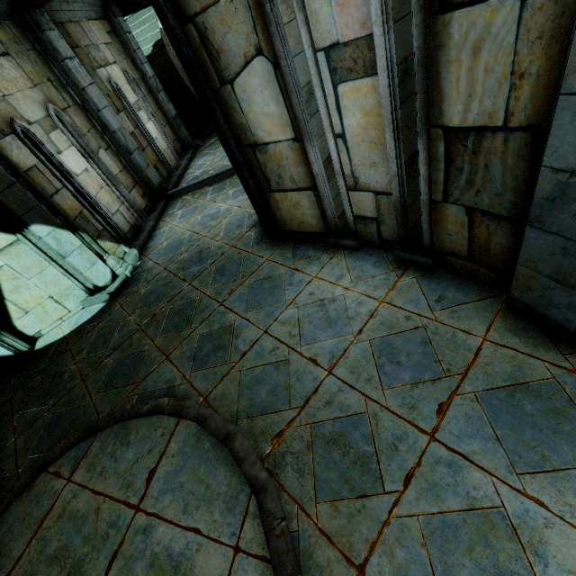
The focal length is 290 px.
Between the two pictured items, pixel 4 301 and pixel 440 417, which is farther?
pixel 4 301

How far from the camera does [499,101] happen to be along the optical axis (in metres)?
1.74

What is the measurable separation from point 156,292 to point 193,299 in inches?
37.0

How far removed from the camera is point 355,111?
2506 millimetres

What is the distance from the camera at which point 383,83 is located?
2.15m

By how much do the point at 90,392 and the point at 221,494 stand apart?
94.7 inches

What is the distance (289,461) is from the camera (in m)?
2.29

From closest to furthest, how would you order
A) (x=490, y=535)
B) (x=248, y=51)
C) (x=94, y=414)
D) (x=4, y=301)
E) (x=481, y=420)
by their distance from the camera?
(x=490, y=535), (x=481, y=420), (x=248, y=51), (x=94, y=414), (x=4, y=301)

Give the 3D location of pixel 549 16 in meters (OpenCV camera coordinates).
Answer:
(1.24, -1.28, 1.36)

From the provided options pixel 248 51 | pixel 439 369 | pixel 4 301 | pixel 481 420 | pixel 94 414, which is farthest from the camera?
pixel 4 301

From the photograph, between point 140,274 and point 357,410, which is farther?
point 140,274

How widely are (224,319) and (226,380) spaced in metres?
0.89

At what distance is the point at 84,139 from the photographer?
5594 mm

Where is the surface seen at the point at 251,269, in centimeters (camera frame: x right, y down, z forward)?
(-53, -27, 421)

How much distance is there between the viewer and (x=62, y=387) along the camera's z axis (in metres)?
3.90

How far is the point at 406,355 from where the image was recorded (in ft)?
8.30

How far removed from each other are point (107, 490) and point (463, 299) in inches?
148

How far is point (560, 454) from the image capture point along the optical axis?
1771mm

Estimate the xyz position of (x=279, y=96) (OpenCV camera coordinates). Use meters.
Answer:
(-0.08, -1.86, 2.80)

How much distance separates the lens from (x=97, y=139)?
19.8ft

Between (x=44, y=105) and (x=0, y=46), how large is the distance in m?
0.84

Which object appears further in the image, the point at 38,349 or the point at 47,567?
the point at 38,349

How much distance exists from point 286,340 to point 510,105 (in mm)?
2540
